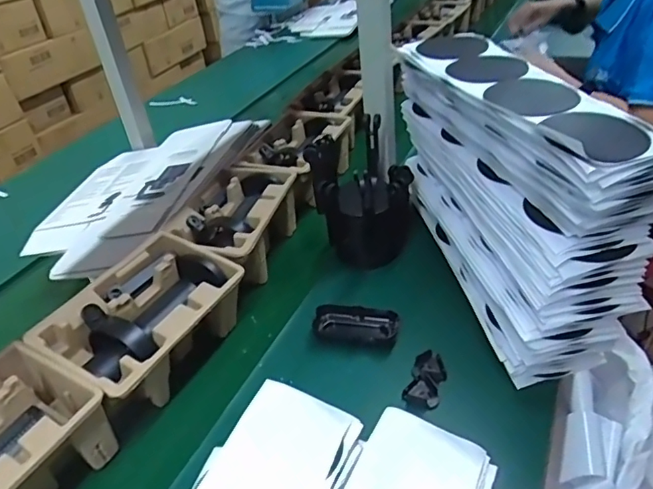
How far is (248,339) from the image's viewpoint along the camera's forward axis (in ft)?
2.344

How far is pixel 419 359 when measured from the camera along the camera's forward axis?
63.6 centimetres

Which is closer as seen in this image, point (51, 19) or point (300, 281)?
point (300, 281)

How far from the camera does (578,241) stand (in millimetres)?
497

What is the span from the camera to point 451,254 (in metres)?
0.768

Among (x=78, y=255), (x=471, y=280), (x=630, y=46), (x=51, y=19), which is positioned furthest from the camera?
(x=51, y=19)

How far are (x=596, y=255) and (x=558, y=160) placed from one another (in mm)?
106

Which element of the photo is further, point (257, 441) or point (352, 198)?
point (352, 198)

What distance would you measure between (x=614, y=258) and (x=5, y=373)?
0.650 m

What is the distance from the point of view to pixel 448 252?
2.560ft

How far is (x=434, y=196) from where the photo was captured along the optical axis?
771 millimetres

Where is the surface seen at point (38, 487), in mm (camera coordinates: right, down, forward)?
(-297, 251, 537)

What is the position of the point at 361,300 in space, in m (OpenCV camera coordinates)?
(0.051, 0.083, 0.762)

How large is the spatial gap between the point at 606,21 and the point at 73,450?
121.7cm

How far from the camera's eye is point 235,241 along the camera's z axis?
73.4cm

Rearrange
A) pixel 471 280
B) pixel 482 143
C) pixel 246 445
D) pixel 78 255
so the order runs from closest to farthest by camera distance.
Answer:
pixel 246 445, pixel 482 143, pixel 471 280, pixel 78 255

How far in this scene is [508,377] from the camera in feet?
1.995

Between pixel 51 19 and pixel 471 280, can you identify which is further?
pixel 51 19

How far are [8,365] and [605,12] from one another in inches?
48.37

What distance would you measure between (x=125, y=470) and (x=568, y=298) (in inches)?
20.57

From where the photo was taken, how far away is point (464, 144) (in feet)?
2.181

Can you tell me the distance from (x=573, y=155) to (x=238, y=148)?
0.663m

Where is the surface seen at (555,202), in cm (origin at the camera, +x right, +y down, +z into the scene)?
(21.8, -4.0, 49.5)
